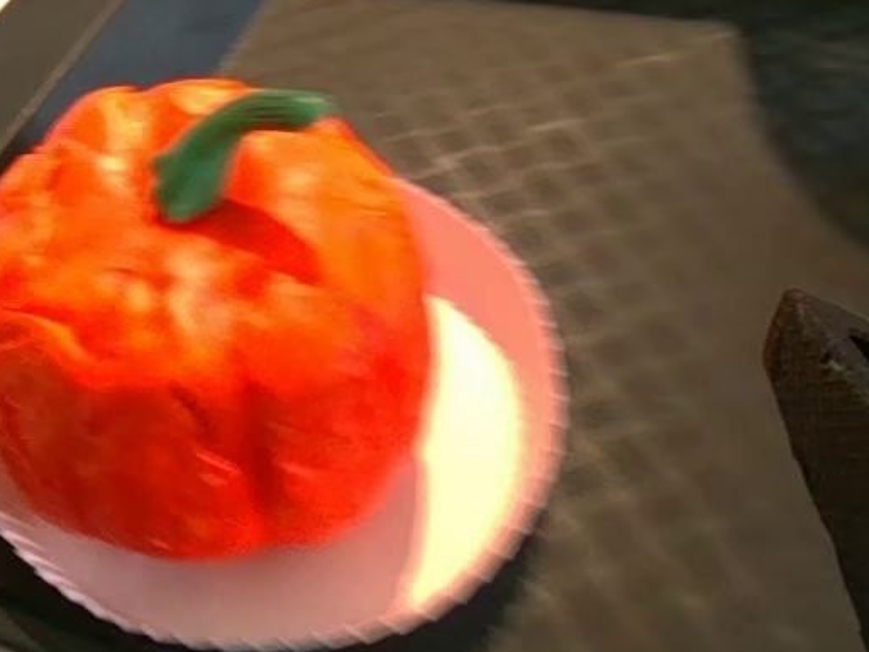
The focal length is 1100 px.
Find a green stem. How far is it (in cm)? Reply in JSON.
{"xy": [190, 168], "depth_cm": 15.7}
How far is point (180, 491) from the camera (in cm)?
15.8
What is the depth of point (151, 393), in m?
0.15
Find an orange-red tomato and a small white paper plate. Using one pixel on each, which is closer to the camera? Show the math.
Orange-red tomato: pixel (199, 349), depth ≈ 15.0 cm
Small white paper plate: pixel (288, 600), depth ≈ 17.3 cm
Comparison: 15.0 < 17.3
Answer: orange-red tomato
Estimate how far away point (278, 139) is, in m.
0.16
